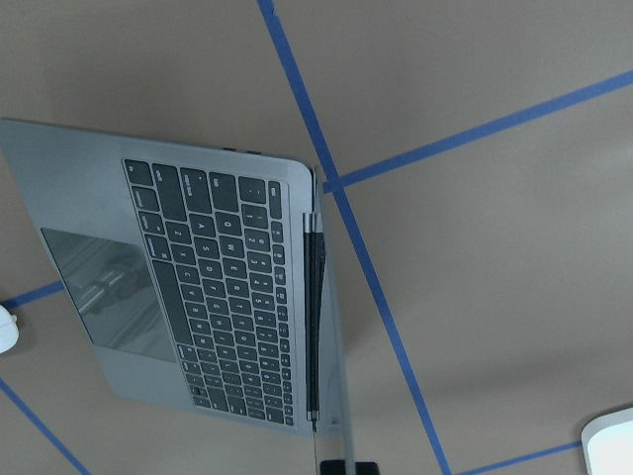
Operator: please estimate depth for point (145, 224)
Answer in inches.
Robot: 14.8 inches, roughly.
Operator: Compare the depth of point (128, 184) and point (520, 310); which is closer to the camera?
Robot: Point (128, 184) is closer.
Operator: Determine the distance from point (128, 184) to point (520, 310). Answer in inches.
Robot: Estimated: 14.5 inches.
